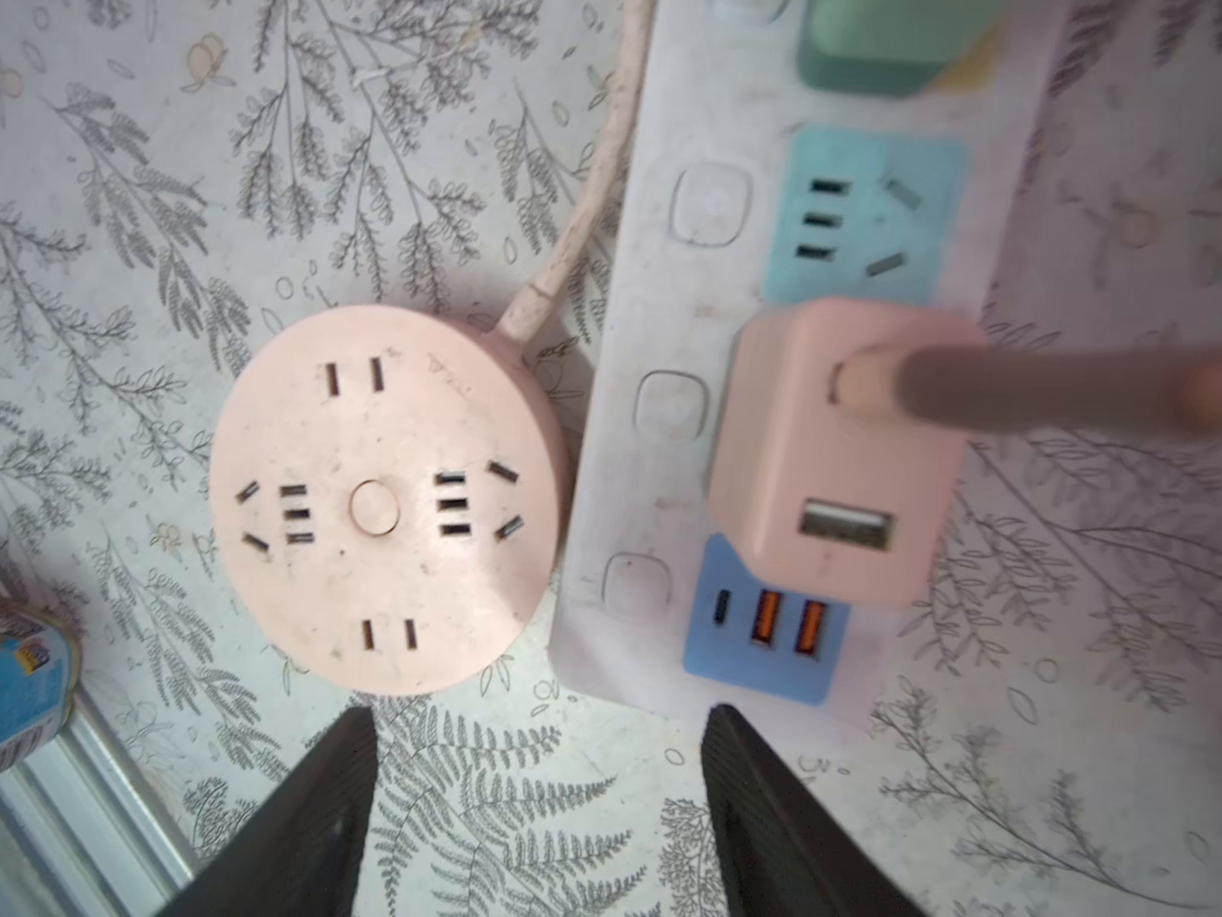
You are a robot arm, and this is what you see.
[request] If the round socket at pixel [385, 501] marks the destination, how far should the power strip at pixel [655, 317] travel left/right, up/down and forward/back as the camera sees it?
[reply] Left 2.7 inches, down 1.6 inches, forward 0.8 inches.
[request] in the photo, does the pink plug have to go down or up to get to the power strip?
[reply] Up.
[request] Direction check: does moving the pink plug to the round socket mean going left or right in the image?
[reply] Left.
[request] Would the robot find the round socket too wide for its fingers, which open to 2 inches?
[reply] Yes.
[request] Seen from the camera, does the round socket appear closer or farther than the pink plug?
[reply] Farther.
